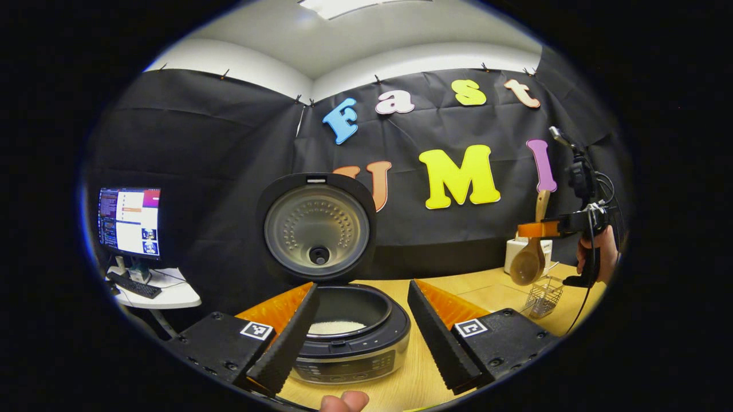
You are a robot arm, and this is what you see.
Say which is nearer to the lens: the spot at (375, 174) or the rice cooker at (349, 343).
the rice cooker at (349, 343)
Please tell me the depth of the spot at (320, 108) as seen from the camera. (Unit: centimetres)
approximately 102.7 cm
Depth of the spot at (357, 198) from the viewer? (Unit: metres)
approximately 0.311 m
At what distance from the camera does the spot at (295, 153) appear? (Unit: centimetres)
approximately 102.3 cm
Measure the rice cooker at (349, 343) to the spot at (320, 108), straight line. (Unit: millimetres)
approximately 1308 mm
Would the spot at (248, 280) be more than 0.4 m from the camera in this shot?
yes
